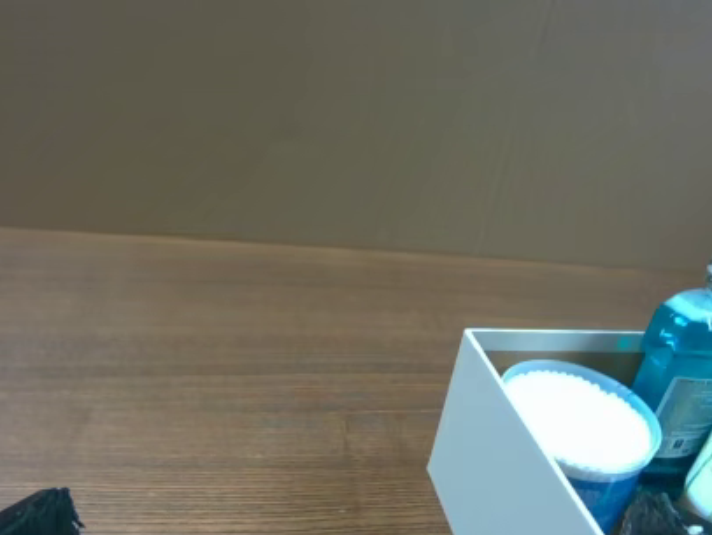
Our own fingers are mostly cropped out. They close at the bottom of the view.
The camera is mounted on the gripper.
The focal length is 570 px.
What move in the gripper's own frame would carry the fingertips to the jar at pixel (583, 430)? right 11.4 centimeters, down 9.9 centimeters, forward 15.4 centimeters
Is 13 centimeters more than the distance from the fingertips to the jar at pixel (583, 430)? no
